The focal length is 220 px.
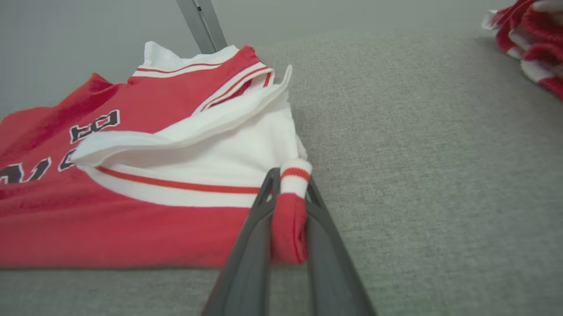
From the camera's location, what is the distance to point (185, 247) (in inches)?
4.11

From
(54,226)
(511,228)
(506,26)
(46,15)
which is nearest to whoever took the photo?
(511,228)

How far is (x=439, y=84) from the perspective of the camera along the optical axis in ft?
0.520

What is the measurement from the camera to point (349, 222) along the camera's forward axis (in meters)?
0.107

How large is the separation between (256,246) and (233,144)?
0.252 ft

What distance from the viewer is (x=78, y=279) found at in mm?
119

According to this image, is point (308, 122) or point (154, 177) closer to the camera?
point (154, 177)

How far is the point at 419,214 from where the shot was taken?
0.102 m

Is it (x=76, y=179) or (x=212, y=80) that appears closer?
(x=76, y=179)

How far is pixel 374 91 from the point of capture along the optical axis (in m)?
0.167

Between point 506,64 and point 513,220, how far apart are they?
14.2 cm

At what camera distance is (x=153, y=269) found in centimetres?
11.2

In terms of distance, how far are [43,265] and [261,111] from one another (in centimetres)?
16.3

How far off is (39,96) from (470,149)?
3.528 ft

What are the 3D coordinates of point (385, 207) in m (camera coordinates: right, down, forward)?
(0.052, 0.026, 0.108)

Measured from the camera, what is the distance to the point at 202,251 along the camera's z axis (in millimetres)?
102

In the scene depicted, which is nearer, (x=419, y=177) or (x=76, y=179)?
(x=419, y=177)

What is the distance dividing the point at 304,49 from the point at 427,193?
20.9 cm

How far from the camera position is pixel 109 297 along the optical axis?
0.360 feet

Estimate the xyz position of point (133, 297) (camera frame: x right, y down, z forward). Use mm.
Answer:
(-76, 73, 107)

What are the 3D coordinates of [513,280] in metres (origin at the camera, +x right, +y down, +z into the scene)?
(0.091, 0.050, 0.079)

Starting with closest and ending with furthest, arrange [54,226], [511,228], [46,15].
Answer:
[511,228] → [54,226] → [46,15]

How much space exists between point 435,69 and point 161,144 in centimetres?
20.9
